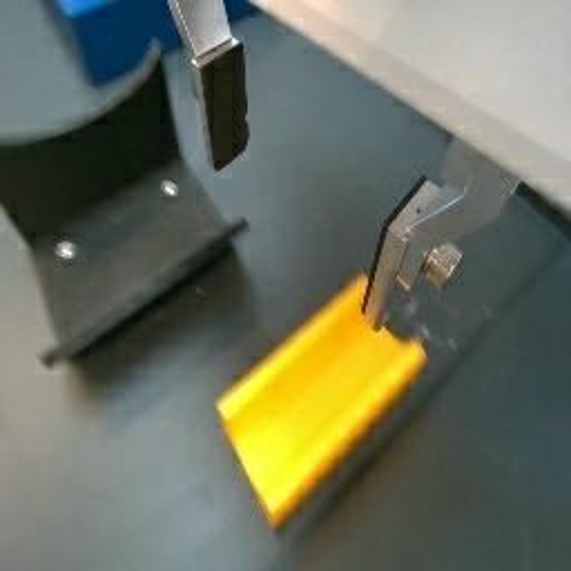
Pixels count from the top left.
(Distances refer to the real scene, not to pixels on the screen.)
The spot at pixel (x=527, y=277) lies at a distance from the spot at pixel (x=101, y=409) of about 28 cm.
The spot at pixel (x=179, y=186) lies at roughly 26 cm from the camera.
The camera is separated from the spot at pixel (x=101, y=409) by 20 cm.
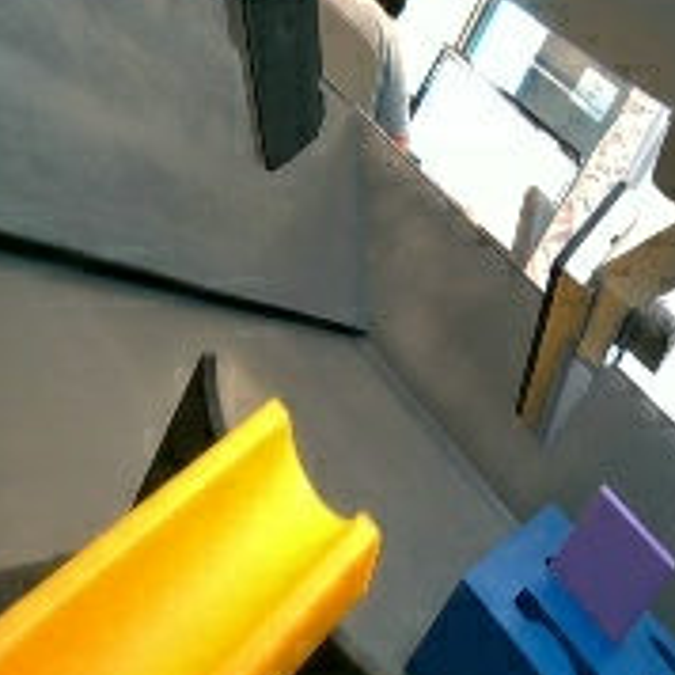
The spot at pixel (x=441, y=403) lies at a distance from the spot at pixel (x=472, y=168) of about 225 cm.
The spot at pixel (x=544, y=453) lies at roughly 56 cm from the camera.
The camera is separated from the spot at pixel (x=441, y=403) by 61 cm.
